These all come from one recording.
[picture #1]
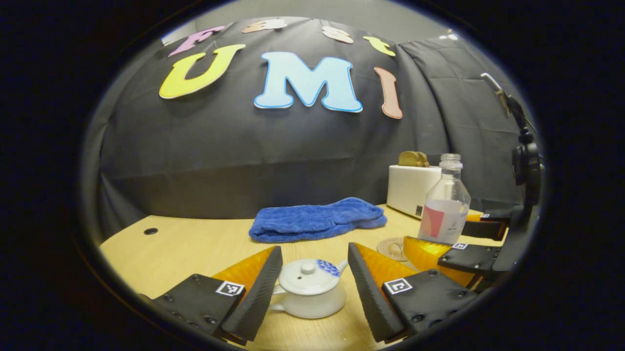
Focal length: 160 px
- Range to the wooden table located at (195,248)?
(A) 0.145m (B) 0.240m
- (B) 0.240m
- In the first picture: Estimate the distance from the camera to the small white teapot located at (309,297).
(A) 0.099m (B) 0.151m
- (A) 0.099m
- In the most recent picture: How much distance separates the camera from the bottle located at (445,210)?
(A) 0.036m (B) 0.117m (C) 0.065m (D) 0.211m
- (B) 0.117m
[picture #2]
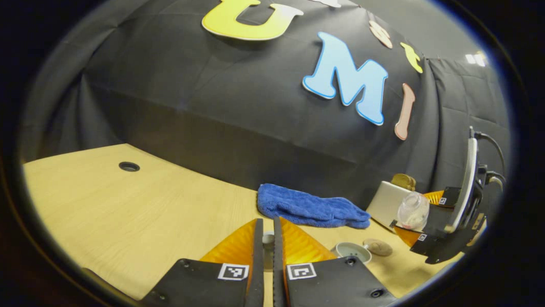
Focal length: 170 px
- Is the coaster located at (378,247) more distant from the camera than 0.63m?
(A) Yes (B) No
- (B) No
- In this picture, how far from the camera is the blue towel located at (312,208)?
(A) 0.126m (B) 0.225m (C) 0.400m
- (C) 0.400m
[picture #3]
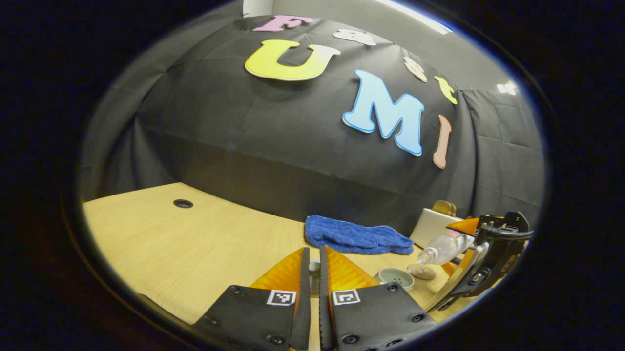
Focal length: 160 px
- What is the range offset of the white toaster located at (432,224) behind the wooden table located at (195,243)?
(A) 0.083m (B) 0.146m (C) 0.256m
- (C) 0.256m
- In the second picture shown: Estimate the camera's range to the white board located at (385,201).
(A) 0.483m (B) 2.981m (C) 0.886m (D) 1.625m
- (A) 0.483m
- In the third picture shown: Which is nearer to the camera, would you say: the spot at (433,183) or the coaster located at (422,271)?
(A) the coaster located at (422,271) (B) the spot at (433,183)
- (A) the coaster located at (422,271)
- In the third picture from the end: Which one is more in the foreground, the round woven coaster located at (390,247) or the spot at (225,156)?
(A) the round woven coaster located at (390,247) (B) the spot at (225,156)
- (A) the round woven coaster located at (390,247)
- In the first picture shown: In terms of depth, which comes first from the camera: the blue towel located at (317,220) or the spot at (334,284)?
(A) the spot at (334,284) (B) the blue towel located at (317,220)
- (A) the spot at (334,284)
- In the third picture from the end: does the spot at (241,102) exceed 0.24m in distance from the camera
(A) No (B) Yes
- (B) Yes
